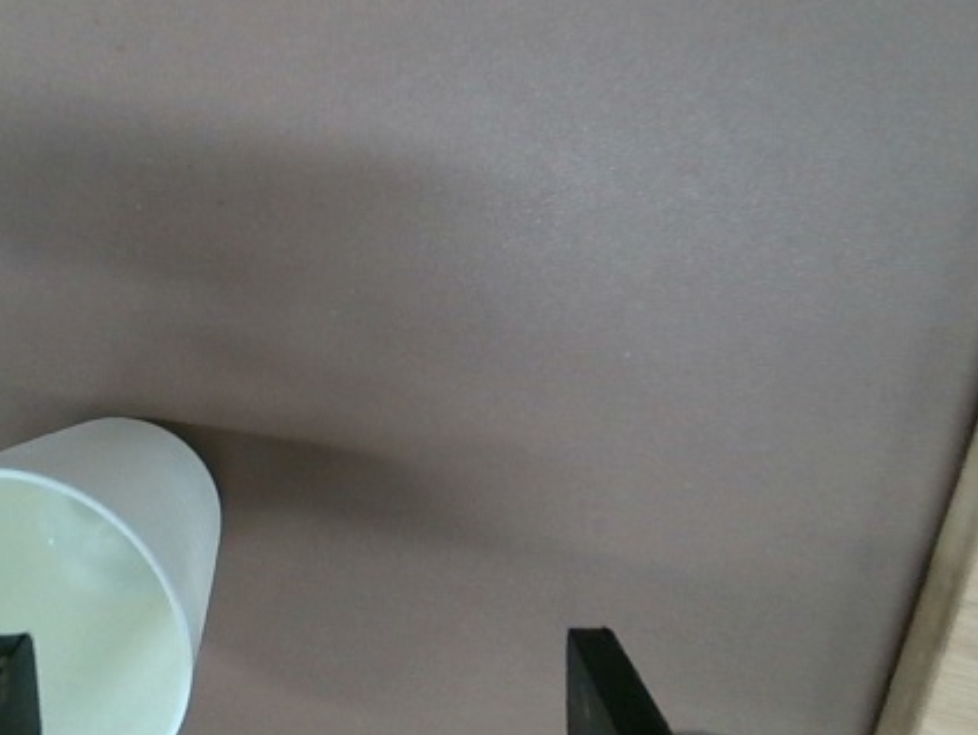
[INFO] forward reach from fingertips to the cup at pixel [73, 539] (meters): 0.092
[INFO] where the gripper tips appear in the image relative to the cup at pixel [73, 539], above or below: below
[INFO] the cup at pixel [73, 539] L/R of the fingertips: left
